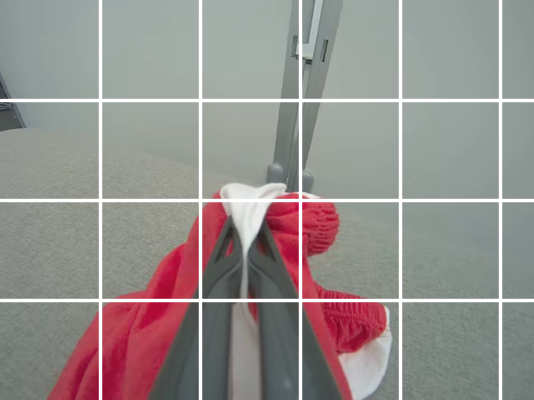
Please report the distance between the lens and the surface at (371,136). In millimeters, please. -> 551 mm
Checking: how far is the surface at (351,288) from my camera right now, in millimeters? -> 242 mm
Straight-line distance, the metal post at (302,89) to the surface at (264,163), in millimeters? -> 191 mm
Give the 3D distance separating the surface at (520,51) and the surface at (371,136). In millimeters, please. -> 231 mm
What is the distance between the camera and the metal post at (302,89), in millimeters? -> 546 mm
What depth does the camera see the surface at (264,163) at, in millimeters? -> 666 mm
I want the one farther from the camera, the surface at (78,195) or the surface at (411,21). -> The surface at (411,21)
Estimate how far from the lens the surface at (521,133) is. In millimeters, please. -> 469 mm
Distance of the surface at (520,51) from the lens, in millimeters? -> 413 mm
